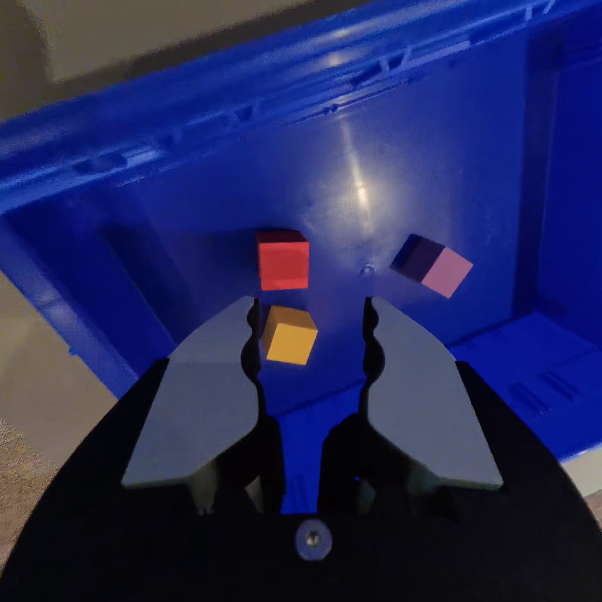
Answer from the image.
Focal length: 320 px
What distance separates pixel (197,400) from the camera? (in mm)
The depth is 79 mm.

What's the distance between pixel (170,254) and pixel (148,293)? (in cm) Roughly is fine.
Straight line: 3 cm.

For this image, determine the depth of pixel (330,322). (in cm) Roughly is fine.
Maybe 22 cm.

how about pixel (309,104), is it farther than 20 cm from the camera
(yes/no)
No.

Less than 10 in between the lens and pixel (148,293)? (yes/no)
Yes.

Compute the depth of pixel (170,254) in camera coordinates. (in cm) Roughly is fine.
About 18 cm.

